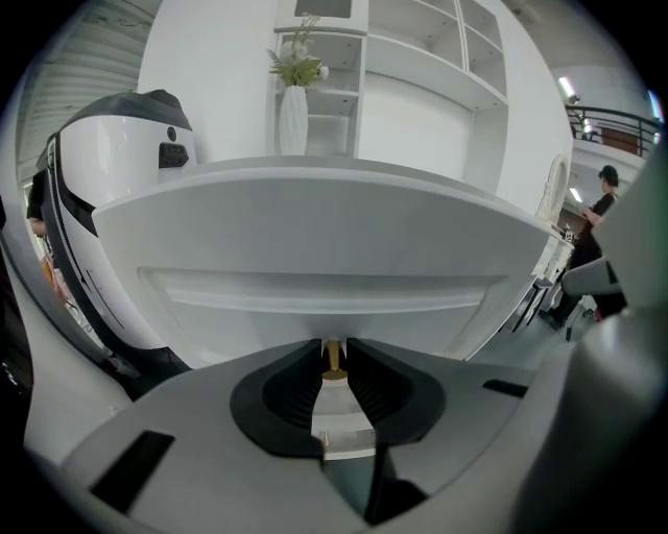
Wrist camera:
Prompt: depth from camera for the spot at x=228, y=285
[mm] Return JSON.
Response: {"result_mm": 85}

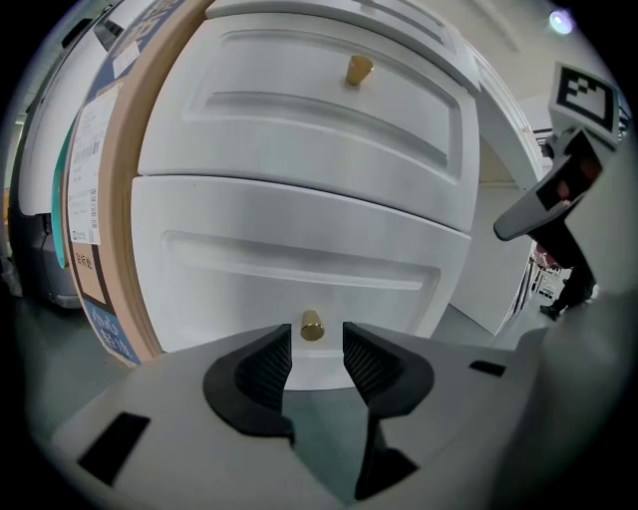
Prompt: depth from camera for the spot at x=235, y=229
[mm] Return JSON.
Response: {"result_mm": 106}

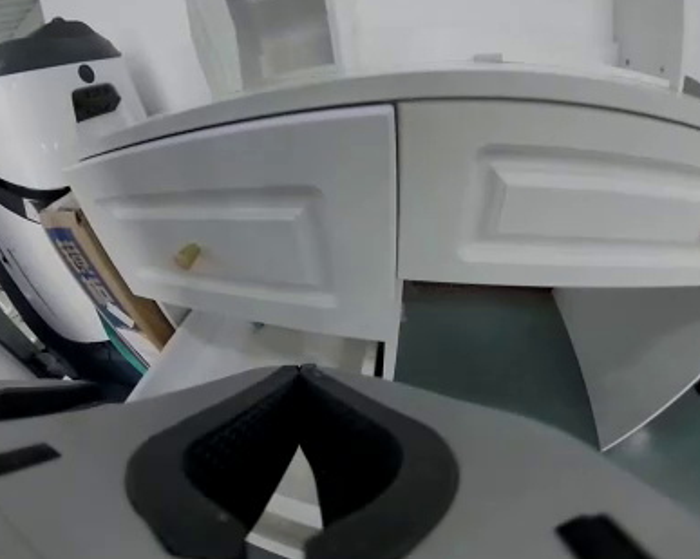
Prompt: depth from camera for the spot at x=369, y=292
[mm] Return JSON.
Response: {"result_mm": 234}

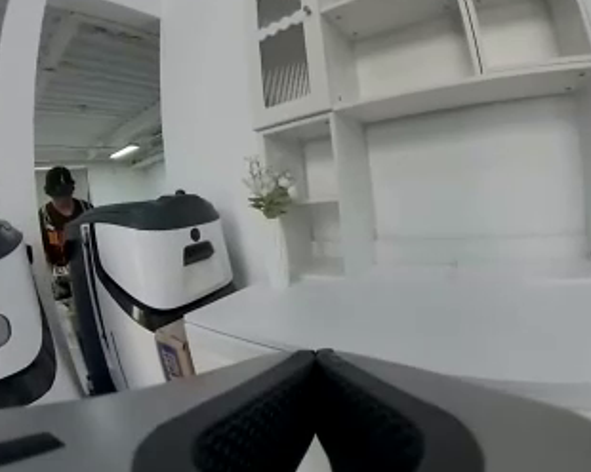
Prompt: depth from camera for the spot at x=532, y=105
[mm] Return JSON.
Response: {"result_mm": 647}

